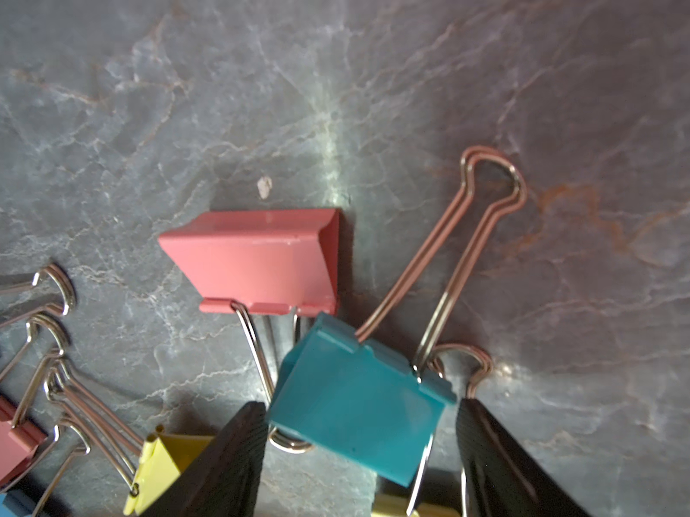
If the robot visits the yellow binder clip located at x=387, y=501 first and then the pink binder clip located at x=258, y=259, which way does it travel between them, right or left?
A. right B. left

B

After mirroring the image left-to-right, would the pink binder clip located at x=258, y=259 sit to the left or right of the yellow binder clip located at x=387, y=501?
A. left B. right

B

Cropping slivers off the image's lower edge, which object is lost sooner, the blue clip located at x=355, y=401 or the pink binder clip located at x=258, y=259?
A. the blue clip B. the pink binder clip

A

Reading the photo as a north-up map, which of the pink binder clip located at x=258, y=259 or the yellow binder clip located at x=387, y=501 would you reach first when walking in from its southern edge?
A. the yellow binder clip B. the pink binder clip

A

